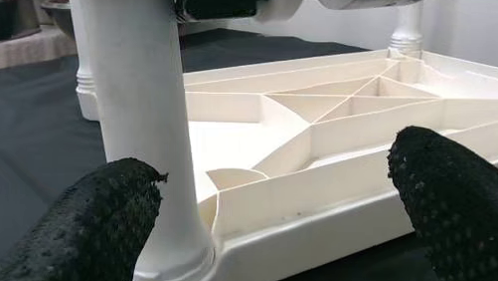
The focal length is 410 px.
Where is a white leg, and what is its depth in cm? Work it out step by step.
Pixel: (406, 39)
Endpoints: (396, 29), (421, 29)
Size in the image = 421 - 396 = 25 px
Physical size ≈ 3.4 cm
Distance = focal length * physical size / size in the image = 410 * 3.4 / 25 = 55.8 cm
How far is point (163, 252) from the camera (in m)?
0.17
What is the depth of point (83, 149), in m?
0.36
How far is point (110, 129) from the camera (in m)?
0.15
